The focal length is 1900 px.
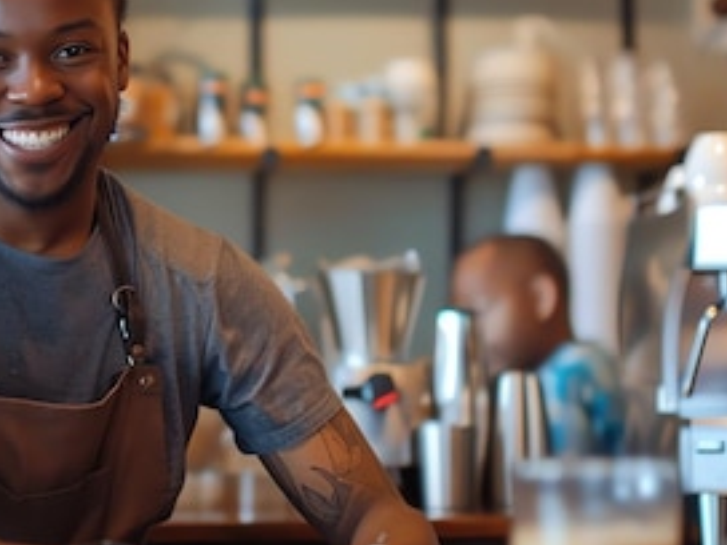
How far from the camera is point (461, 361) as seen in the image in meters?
3.19

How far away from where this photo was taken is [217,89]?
3.59 m

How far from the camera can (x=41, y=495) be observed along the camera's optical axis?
203 centimetres

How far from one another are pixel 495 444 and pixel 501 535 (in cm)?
27

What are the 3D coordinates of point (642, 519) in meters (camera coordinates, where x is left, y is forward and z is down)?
(-0.19, 1.32, 0.17)

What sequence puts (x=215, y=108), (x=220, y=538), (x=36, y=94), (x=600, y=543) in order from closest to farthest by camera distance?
(x=600, y=543)
(x=36, y=94)
(x=220, y=538)
(x=215, y=108)

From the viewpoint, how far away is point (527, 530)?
53.0 inches

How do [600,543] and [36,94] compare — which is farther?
[36,94]

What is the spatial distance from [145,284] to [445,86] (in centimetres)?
180

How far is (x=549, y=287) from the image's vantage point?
3.61m

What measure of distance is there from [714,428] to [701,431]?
0.02 metres

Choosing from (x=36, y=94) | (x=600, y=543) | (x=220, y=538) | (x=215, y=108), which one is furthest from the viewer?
(x=215, y=108)

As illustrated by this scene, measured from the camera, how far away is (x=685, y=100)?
12.8 ft

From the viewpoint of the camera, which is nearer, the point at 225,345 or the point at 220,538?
the point at 225,345

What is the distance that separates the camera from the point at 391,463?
3135 millimetres

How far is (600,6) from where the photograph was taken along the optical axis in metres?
3.92

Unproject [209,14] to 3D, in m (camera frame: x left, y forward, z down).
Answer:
(0.31, 3.76, -0.51)

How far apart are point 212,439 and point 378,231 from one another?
2.28 feet

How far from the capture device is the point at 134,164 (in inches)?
143

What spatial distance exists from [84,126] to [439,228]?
74.7 inches

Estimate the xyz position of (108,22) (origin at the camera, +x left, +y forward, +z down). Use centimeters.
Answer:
(28, 203, -27)

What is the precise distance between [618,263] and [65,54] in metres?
1.86

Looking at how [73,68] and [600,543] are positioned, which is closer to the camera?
[600,543]
